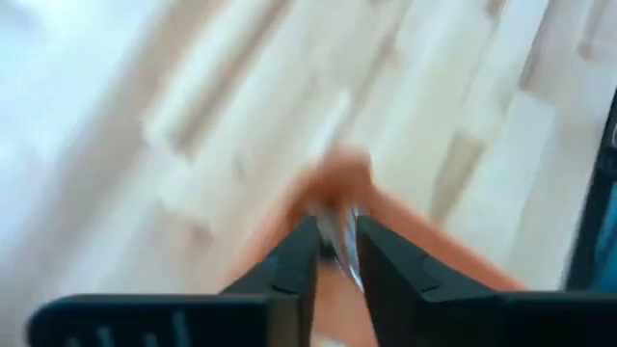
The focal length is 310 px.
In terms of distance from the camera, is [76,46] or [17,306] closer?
[17,306]

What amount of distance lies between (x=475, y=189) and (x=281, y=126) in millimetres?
173

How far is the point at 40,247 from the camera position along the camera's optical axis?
8.04 inches

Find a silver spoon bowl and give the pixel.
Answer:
(339, 234)

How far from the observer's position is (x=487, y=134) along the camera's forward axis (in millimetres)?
276

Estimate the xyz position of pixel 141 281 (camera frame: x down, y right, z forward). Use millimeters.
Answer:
(72, -115, 211)

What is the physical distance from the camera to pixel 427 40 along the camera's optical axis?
0.927 feet

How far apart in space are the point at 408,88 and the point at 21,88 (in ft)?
0.966

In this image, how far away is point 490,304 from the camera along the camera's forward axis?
0.131 ft

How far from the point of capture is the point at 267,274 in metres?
0.064

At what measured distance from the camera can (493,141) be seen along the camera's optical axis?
10.87 inches

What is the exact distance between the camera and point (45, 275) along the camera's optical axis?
0.663 feet

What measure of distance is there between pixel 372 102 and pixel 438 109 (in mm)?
60

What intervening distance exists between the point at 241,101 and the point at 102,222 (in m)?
0.130

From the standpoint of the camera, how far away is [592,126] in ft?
0.975

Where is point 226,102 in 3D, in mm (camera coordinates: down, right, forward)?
(-57, -66, 242)

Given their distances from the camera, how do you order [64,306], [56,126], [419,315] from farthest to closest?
[56,126] > [419,315] > [64,306]

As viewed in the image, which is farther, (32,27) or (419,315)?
(32,27)
